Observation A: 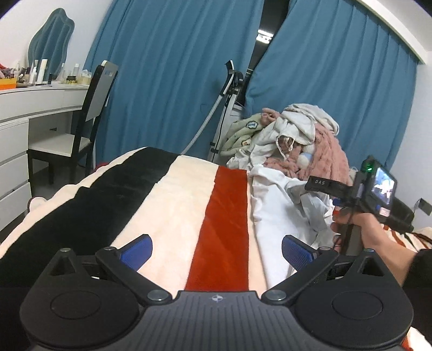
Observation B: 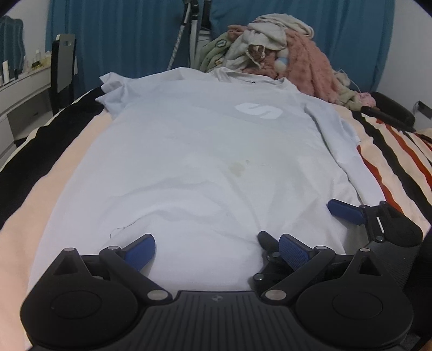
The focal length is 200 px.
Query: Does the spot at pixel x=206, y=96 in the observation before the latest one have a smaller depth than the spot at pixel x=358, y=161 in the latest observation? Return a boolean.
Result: False
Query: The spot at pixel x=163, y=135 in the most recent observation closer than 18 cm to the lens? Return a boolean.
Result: False
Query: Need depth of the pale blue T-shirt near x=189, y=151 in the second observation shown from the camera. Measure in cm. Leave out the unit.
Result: 27.5
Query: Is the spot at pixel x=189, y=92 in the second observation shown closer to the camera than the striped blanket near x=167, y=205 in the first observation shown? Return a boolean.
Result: False
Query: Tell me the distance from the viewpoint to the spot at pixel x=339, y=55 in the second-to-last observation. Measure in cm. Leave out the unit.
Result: 123.8
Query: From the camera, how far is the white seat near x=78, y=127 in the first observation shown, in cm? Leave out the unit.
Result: 87.3
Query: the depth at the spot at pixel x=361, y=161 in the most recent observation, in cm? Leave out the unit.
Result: 32.1
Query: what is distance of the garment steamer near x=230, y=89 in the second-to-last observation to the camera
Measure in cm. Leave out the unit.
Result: 119.7
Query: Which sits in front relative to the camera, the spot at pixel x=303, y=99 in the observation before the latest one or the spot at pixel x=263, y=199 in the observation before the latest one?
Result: spot at pixel x=263, y=199 in the observation before the latest one
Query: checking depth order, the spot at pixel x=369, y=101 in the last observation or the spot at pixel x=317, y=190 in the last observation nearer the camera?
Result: spot at pixel x=317, y=190 in the last observation
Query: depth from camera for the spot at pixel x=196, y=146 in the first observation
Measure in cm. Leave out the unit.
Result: 147.6
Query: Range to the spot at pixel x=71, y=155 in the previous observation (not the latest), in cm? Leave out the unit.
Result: 91.0
